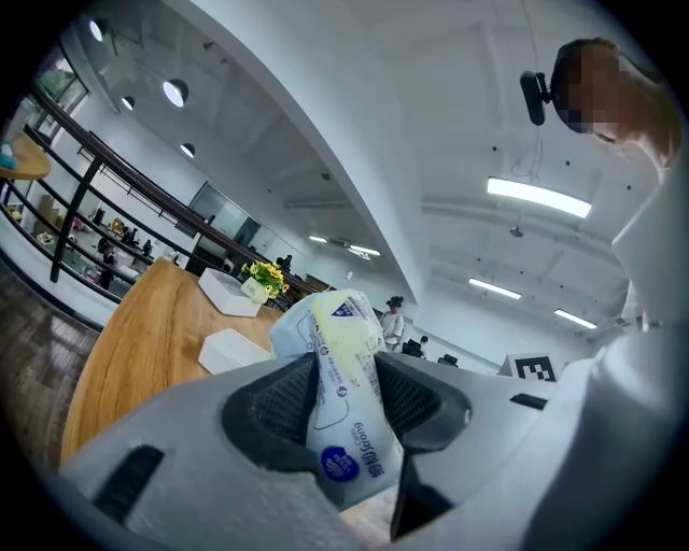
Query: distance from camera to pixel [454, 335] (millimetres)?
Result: 3993 millimetres
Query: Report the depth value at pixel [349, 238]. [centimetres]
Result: 620.9 centimetres
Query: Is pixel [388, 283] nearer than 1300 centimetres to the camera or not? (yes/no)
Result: Yes
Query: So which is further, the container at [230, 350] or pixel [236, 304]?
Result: Pixel [236, 304]
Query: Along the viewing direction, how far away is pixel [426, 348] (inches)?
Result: 167.7 inches
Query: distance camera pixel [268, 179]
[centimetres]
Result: 513.3 centimetres
